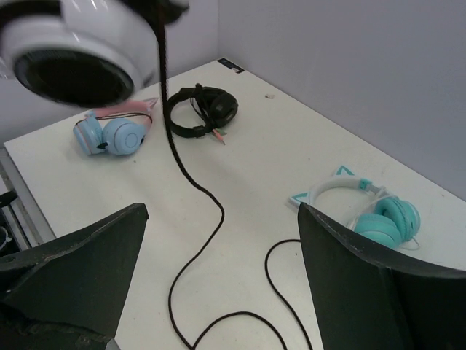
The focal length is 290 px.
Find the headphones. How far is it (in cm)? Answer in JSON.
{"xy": [120, 138], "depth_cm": 60.8}
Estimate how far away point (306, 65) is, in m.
0.765
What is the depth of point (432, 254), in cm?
53.6
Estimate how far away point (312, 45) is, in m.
0.724
